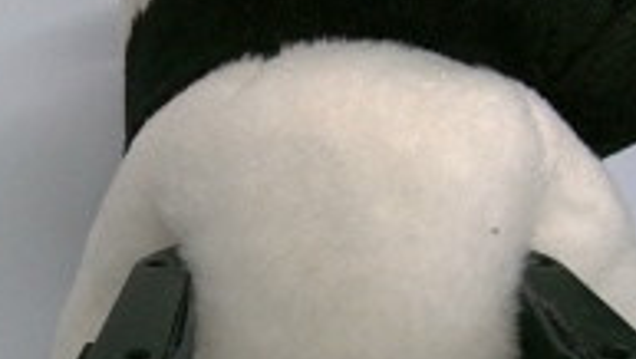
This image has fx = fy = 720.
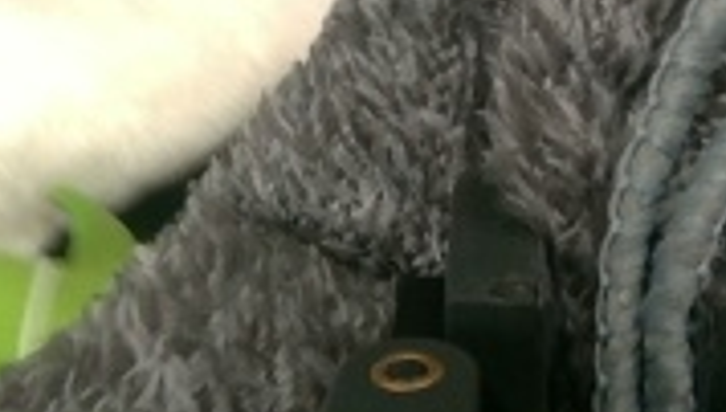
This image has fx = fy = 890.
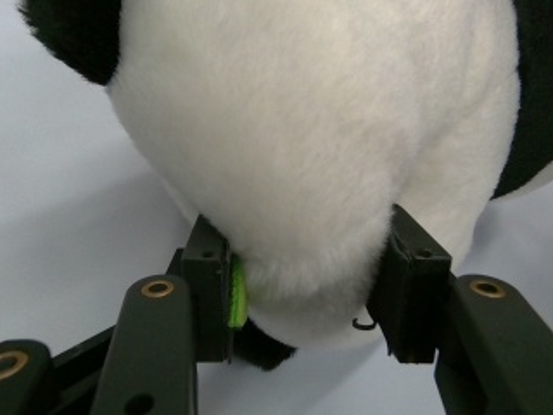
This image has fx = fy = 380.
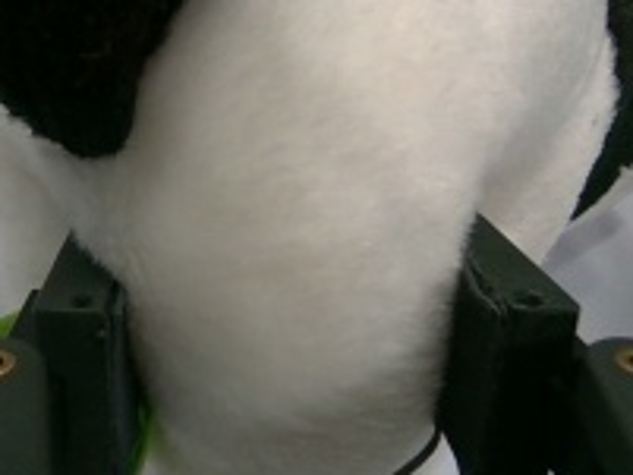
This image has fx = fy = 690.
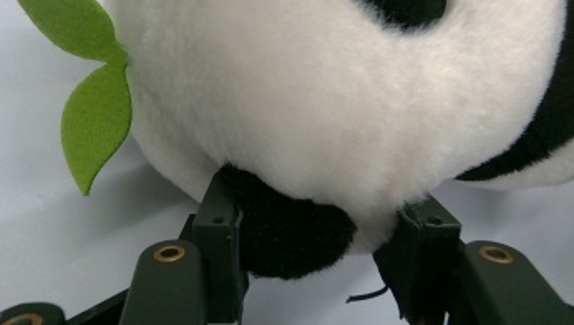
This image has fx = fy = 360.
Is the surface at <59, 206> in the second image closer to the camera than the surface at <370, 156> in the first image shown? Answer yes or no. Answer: no
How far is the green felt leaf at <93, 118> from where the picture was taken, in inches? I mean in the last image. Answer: 4
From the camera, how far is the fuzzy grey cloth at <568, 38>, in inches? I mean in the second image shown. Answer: 3
